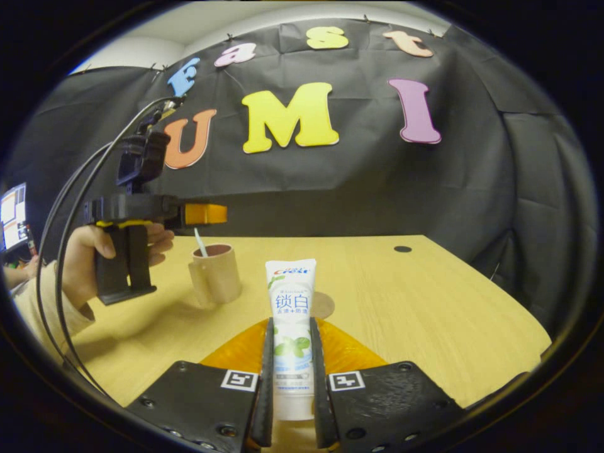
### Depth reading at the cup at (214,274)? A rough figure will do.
Depth: 30cm.

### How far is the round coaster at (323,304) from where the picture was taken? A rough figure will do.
Depth: 32cm.

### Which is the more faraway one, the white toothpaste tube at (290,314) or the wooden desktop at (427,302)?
The wooden desktop is further.

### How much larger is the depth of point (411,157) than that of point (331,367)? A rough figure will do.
Point (411,157) is 48cm farther back.

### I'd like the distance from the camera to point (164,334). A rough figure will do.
Around 21cm.

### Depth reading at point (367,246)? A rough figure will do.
It's about 58cm away.

